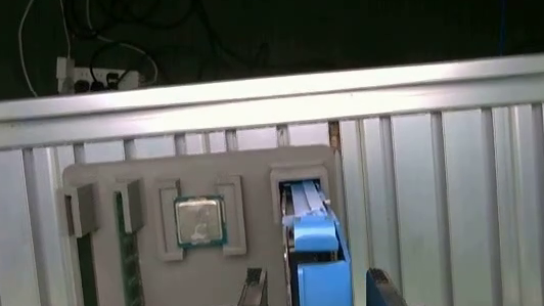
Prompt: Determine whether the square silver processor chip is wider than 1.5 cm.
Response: Yes.

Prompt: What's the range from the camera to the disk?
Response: Approx. 15.6 cm.

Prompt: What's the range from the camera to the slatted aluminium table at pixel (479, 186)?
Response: Approx. 31.7 cm.

